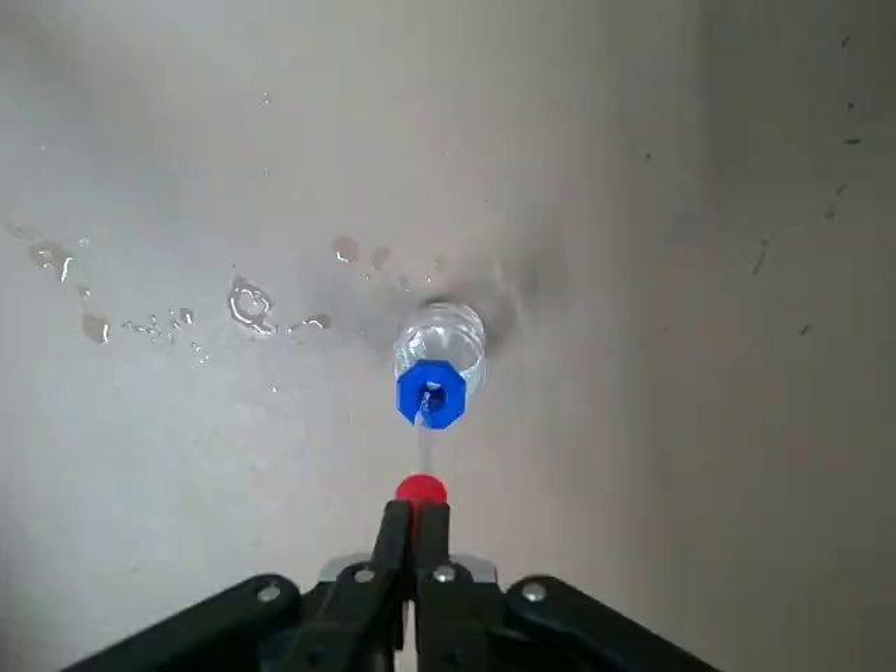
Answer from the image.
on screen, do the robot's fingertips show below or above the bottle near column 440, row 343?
Below.
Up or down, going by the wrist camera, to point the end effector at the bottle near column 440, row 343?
up
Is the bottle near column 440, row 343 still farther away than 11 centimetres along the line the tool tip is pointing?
Yes.
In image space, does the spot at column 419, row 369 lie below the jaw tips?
No.
